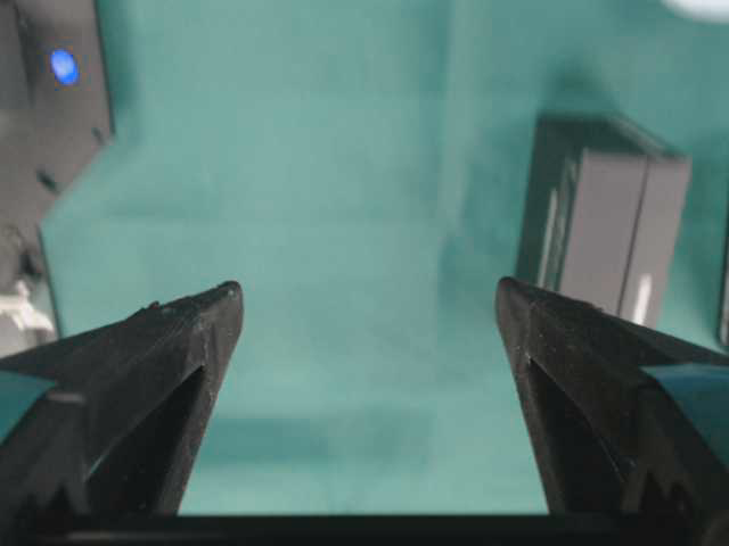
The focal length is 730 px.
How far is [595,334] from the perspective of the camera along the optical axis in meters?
0.118

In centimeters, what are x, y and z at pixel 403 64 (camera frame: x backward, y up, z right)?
(-40.1, 11.2, 2.8)

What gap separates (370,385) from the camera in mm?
482

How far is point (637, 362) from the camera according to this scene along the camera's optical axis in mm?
106

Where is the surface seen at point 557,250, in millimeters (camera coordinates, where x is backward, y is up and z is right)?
(-359, 8, 101)

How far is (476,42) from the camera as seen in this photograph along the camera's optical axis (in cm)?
39.8

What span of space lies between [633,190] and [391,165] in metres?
0.141

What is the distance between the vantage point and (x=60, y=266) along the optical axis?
0.439 meters

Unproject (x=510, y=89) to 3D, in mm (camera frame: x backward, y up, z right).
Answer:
(-409, 101, 89)

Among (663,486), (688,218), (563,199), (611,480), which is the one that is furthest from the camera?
(688,218)

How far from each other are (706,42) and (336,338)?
0.278 metres

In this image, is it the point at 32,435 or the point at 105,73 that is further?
the point at 105,73

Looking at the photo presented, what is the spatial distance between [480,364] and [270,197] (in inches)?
6.95

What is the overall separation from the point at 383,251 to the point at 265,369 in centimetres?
11.1

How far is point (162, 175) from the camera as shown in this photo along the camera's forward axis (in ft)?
1.377

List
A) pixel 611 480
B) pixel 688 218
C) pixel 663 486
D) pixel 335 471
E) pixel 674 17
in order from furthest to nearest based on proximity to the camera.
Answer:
pixel 335 471 > pixel 688 218 > pixel 674 17 > pixel 611 480 > pixel 663 486

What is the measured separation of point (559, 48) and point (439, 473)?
294 mm

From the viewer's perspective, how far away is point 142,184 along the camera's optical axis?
421 mm

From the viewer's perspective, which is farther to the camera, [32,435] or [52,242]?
[52,242]

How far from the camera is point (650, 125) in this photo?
42.0 cm

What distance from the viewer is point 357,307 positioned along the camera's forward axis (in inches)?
18.07

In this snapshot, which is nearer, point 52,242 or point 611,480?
point 611,480

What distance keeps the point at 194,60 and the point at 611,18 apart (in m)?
0.229
